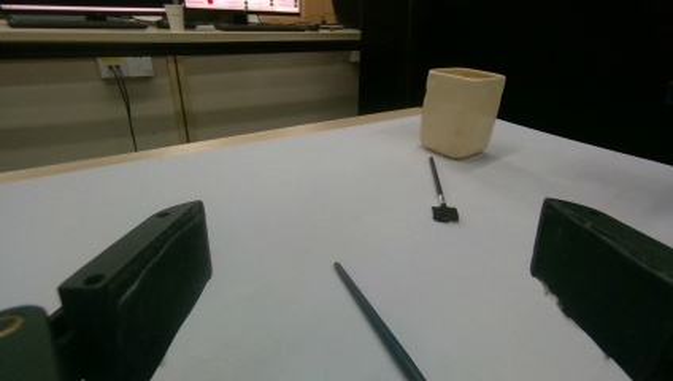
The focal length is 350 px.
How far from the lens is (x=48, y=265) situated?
0.839 feet

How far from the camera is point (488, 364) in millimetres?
200

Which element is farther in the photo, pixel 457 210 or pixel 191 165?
pixel 191 165

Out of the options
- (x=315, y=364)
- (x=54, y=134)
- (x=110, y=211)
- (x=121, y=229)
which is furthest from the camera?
(x=54, y=134)

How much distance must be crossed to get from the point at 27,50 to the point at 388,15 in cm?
114.4

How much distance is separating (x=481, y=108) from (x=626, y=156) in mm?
273

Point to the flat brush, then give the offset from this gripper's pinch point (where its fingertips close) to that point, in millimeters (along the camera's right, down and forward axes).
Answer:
(440, 194), offset (105, -4, 268)

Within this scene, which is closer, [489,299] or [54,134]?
[489,299]

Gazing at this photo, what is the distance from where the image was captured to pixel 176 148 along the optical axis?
1.727ft

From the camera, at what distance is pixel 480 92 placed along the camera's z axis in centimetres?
43.2

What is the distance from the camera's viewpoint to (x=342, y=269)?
0.869 ft

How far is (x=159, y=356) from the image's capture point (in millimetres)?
67

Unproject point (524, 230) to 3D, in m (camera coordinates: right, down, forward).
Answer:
(0.181, 0.038, 0.331)

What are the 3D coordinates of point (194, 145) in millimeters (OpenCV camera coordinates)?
(-225, -73, 542)

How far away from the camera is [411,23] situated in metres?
1.425

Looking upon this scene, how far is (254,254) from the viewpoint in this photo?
0.280m

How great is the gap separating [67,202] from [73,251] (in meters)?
0.091

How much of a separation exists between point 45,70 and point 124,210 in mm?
1154
